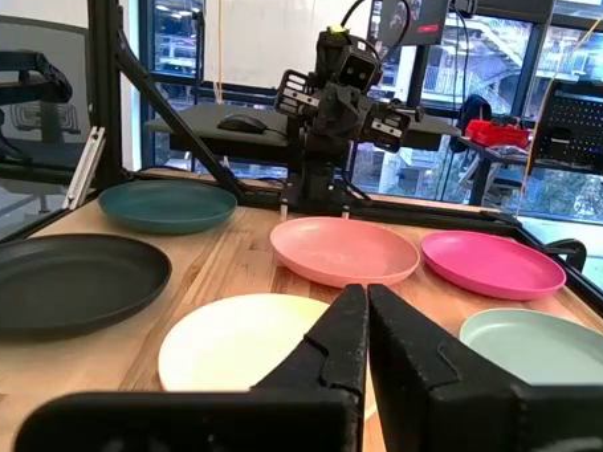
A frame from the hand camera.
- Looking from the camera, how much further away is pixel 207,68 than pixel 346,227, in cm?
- roughly 267.9 centimetres
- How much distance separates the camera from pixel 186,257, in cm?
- roughly 55.2 centimetres
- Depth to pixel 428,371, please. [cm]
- roughly 6.2 centimetres
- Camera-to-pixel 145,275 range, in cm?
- roughly 48.5 centimetres
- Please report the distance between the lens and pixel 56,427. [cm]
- roughly 3.7 centimetres
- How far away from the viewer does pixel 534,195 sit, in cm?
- roughly 361.2 centimetres
